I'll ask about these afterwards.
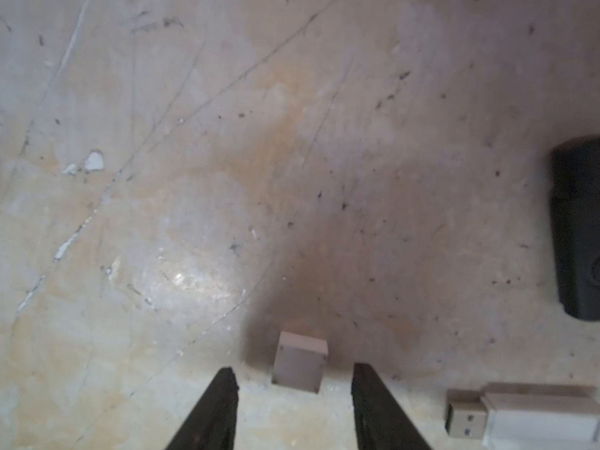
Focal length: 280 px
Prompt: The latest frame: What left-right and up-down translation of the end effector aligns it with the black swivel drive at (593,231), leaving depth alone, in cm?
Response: Roughly 9.1 cm to the right and 5.0 cm up.

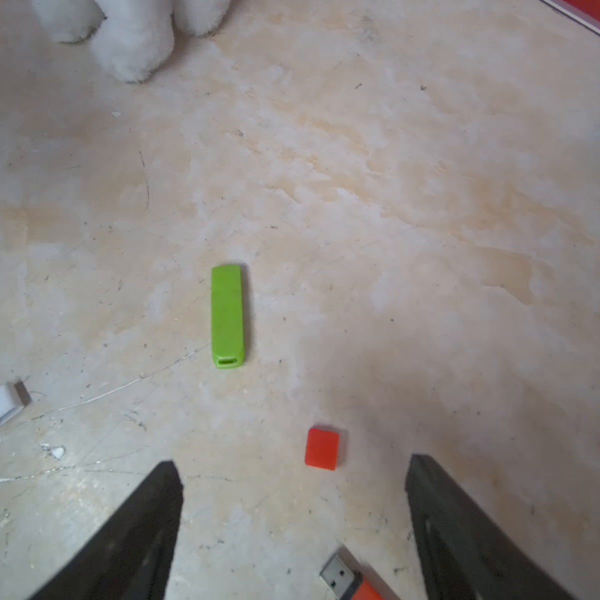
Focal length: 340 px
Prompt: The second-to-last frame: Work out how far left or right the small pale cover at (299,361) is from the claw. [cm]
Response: Maybe 0.2 cm to the right.

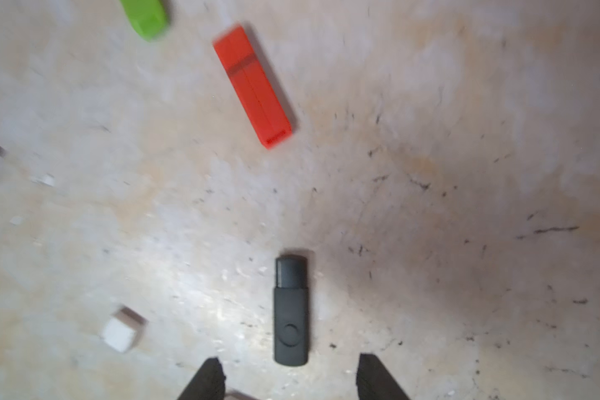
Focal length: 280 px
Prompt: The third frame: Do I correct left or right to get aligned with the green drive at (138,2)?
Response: Left.

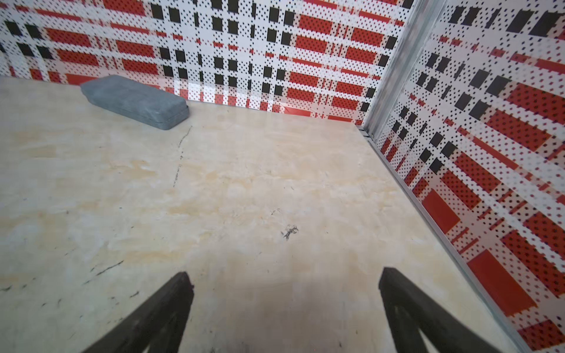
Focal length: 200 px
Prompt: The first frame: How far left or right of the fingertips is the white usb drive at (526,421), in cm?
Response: Close to 8.6 cm to the right.

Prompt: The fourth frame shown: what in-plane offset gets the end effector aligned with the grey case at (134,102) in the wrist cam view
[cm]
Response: Correction is 24.6 cm to the left and 4.1 cm up.

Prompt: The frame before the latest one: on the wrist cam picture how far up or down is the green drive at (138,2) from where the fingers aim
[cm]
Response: Go 11.6 cm up.

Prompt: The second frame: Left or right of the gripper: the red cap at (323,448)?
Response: I'm going with right.

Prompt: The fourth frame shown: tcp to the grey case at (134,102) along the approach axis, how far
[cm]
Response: Something like 27.1 cm.

